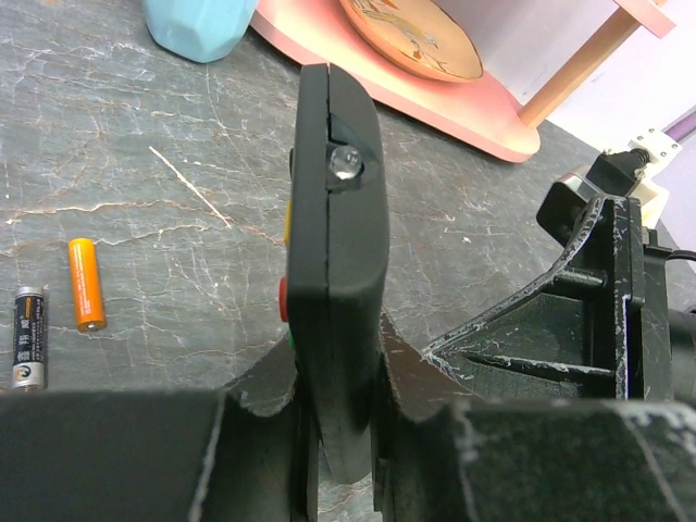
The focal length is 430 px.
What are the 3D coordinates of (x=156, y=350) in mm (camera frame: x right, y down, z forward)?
(-90, 40, 192)

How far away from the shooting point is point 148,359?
0.188m

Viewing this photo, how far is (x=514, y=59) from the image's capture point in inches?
25.26

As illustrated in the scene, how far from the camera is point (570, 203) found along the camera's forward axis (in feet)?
0.775

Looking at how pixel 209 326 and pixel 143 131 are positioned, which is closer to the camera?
pixel 209 326

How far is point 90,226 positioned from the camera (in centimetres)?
20.7

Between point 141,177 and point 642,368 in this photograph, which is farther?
point 141,177

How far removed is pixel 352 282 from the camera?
2.40 inches

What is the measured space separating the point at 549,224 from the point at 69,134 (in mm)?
279

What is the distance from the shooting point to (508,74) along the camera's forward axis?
661mm

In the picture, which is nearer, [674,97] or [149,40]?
[149,40]

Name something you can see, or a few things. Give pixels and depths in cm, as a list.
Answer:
- orange battery (86, 283): 18.4 cm
- blue mug (201, 22): 28.2 cm
- pink shelf (435, 103): 42.9 cm
- remote control (337, 216): 6.5 cm
- black battery (28, 337): 16.2 cm

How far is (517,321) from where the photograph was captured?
0.163 m

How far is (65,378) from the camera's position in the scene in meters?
0.168

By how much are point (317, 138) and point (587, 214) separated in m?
0.144

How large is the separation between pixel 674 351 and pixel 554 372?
0.059m

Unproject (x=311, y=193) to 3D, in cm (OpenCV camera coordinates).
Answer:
(-0.7, -1.1, 6.7)

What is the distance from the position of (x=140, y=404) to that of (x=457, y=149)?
46.5cm
